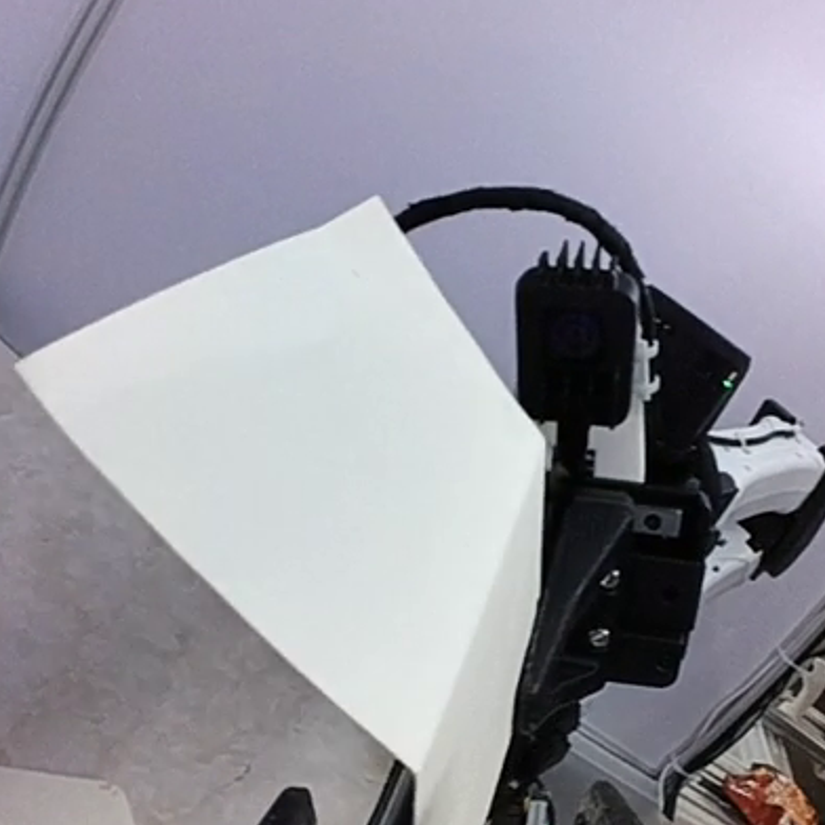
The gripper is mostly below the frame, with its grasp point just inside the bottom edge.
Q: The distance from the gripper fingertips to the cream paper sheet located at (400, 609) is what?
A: 1.2 inches.
